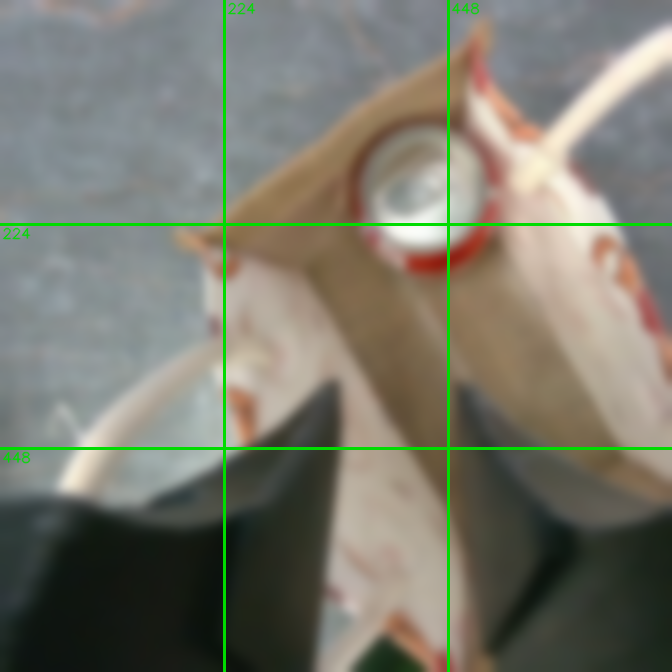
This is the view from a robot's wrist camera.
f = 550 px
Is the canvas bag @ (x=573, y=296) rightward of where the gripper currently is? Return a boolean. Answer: True
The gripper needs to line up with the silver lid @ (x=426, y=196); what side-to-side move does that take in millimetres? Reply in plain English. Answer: 11 millimeters to the right, more or less.
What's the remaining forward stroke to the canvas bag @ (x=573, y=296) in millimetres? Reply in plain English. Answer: Close to 99 millimeters.
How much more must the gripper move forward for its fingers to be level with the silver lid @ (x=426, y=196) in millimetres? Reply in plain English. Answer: It's 107 millimeters.
